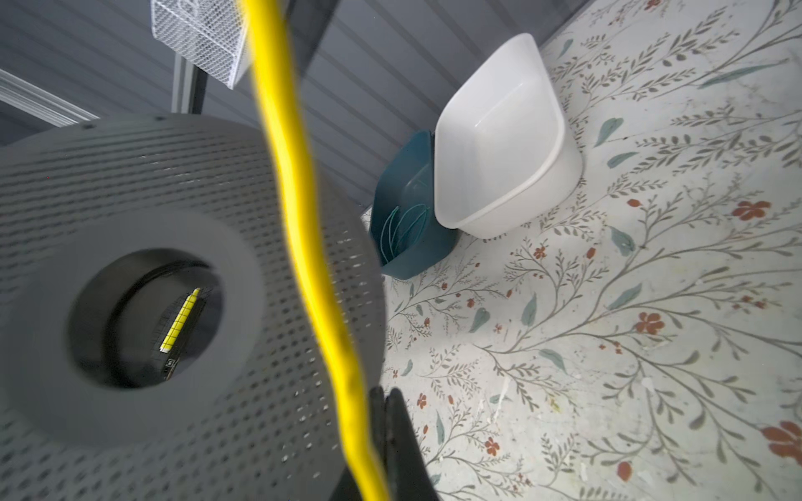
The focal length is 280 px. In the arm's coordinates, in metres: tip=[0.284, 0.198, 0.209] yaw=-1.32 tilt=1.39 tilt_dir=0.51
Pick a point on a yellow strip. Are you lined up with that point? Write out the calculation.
Yellow strip: pixel (307, 277)
Going straight down, the gripper lands at: (637, 469)
Offset right in the picture ≈ 0.036 m, after correcting for the viewing angle (in raw pixels, the point is left of the landing spot)
Offset up in the picture ≈ 0.005 m
Picture right, in the arm's axes = (cos(yaw), sin(yaw)) = (cos(-1.32), sin(-1.32)) = (0.248, -0.969)
Picture up, in the arm's axes = (-sin(yaw), cos(yaw)) = (0.969, 0.248)
Move = offset right × picture right + offset up × picture up = 0.036 × (0.248, -0.969) + 0.005 × (0.969, 0.248) = (0.014, -0.034) m
Goal = tip + move = (0.284, 0.198) + (0.014, -0.034) = (0.298, 0.164) m
Length of the move = √(0.014² + (-0.034)²) = 0.037 m
Lined up (within 0.02 m)? 0.037 ≥ 0.02, so no
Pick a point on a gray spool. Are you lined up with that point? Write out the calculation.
Gray spool: pixel (112, 188)
Going straight down, the gripper lands at: (637, 469)
Offset right in the picture ≈ -0.050 m
Offset up in the picture ≈ 0.077 m
Picture right, in the arm's axes = (cos(yaw), sin(yaw)) = (cos(-1.32), sin(-1.32)) = (0.248, -0.969)
Picture up, in the arm's axes = (-sin(yaw), cos(yaw)) = (0.969, 0.248)
Move = offset right × picture right + offset up × picture up = -0.050 × (0.248, -0.969) + 0.077 × (0.969, 0.248) = (0.062, 0.068) m
Goal = tip + move = (0.284, 0.198) + (0.062, 0.068) = (0.346, 0.266) m
Length of the move = √(0.062² + 0.068²) = 0.092 m
Lined up (within 0.02 m)? 0.092 ≥ 0.02, so no
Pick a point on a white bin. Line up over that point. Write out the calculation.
White bin: pixel (508, 159)
Going straight down, the gripper lands at: (637, 469)
Offset right in the picture ≈ 0.028 m, after correcting for the viewing angle (in raw pixels, the point is left of the landing spot)
Offset up in the picture ≈ 0.315 m
Picture right, in the arm's axes = (cos(yaw), sin(yaw)) = (cos(-1.32), sin(-1.32)) = (0.248, -0.969)
Picture up, in the arm's axes = (-sin(yaw), cos(yaw)) = (0.969, 0.248)
Move = offset right × picture right + offset up × picture up = 0.028 × (0.248, -0.969) + 0.315 × (0.969, 0.248) = (0.312, 0.051) m
Goal = tip + move = (0.284, 0.198) + (0.312, 0.051) = (0.596, 0.249) m
Length of the move = √(0.312² + 0.051²) = 0.316 m
Lined up before moving (within 0.02 m)? 0.316 ≥ 0.02, so no
